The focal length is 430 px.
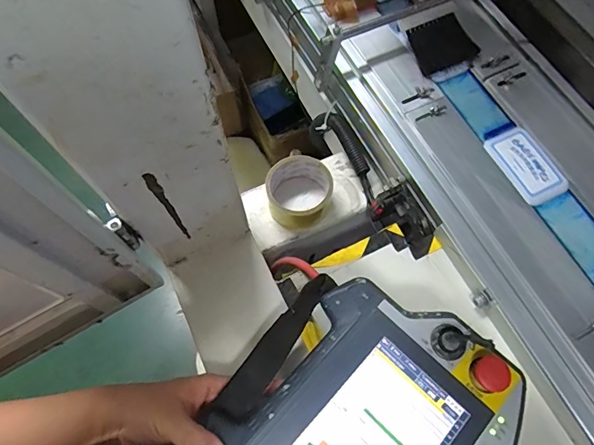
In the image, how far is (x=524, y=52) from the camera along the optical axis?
571 millimetres

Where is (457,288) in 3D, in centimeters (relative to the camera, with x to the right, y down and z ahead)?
(18.1, 7.5, 48.2)

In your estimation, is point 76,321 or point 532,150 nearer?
point 76,321

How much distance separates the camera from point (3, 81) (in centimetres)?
19.4

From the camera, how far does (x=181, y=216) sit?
1.226 feet

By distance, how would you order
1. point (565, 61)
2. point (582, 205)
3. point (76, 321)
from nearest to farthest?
point (76, 321) < point (582, 205) < point (565, 61)

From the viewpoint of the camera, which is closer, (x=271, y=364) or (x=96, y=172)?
(x=96, y=172)

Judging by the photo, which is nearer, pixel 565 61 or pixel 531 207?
pixel 531 207

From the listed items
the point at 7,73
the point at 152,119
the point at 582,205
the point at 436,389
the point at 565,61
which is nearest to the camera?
the point at 7,73

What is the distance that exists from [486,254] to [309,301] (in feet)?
0.688

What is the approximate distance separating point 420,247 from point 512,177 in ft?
0.432

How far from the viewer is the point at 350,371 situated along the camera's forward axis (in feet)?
1.171

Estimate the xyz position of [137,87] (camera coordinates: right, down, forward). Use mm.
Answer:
(-86, -73, 231)

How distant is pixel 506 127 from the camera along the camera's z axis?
0.522m

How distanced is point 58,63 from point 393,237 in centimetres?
39.4

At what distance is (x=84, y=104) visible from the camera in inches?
8.87

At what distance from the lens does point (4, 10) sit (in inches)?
6.66

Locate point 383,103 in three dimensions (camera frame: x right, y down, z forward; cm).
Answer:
(11.0, -15.2, 54.3)

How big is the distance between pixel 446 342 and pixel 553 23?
537 millimetres

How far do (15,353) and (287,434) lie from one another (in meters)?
0.256

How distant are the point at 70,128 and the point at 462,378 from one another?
0.340 meters

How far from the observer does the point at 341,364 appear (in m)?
0.359

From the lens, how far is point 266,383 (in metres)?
0.375
